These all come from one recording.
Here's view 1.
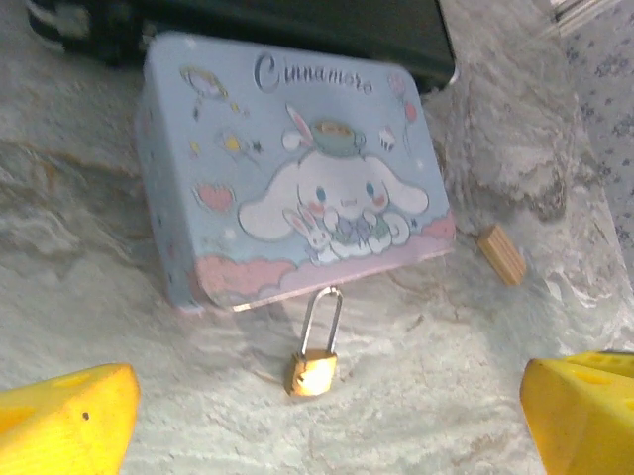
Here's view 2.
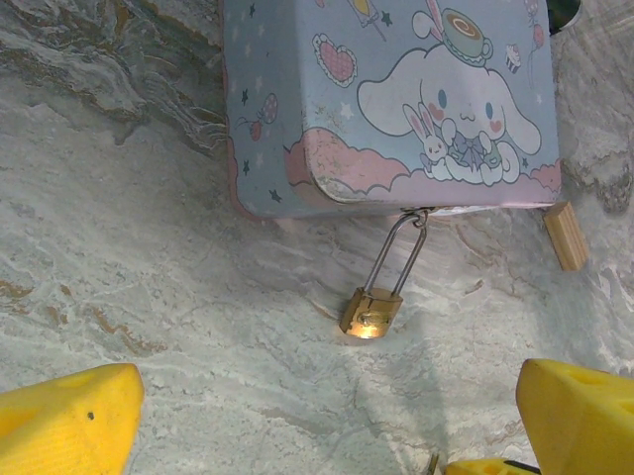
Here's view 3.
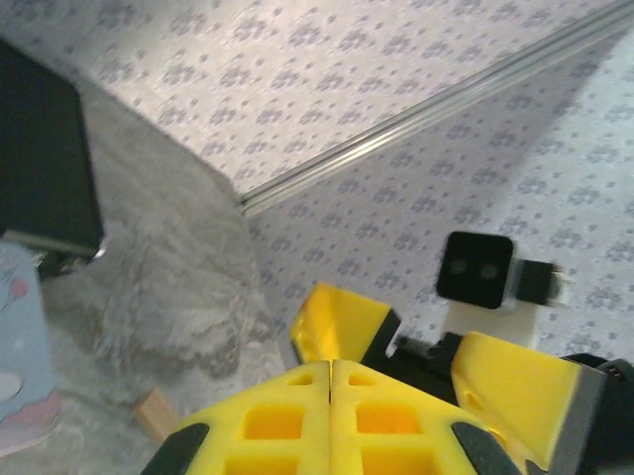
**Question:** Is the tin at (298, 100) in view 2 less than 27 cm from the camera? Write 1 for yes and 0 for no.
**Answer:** 1

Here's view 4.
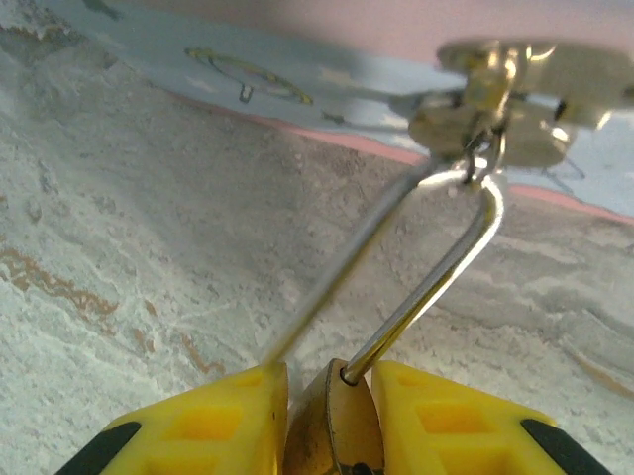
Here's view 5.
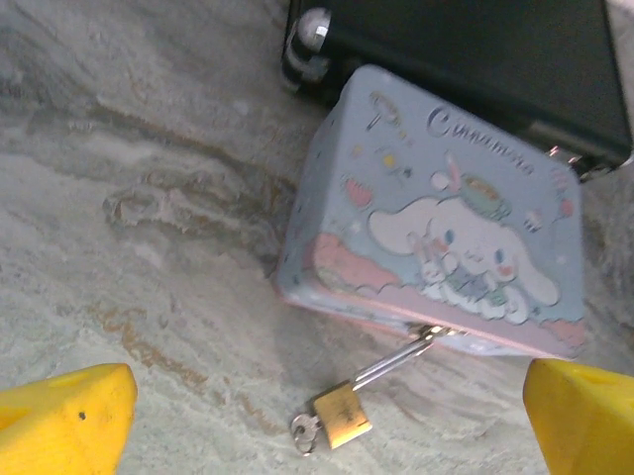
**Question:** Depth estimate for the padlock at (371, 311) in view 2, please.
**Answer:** 20.9 cm

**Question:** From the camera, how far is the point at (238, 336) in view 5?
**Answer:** 22.3 cm

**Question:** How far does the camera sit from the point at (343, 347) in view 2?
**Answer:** 21.9 cm

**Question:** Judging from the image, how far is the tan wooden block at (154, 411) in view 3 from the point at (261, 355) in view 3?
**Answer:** 27.7 cm

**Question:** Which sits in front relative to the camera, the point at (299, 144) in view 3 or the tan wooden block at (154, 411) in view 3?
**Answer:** The tan wooden block at (154, 411) in view 3

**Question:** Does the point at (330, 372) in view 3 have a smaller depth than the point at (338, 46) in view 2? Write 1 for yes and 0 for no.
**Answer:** 1

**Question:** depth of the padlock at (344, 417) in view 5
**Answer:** 21.9 cm

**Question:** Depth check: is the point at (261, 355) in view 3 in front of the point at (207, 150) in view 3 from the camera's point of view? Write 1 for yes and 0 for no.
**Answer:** 1

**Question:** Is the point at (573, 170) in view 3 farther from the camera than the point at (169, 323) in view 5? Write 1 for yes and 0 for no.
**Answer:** 1

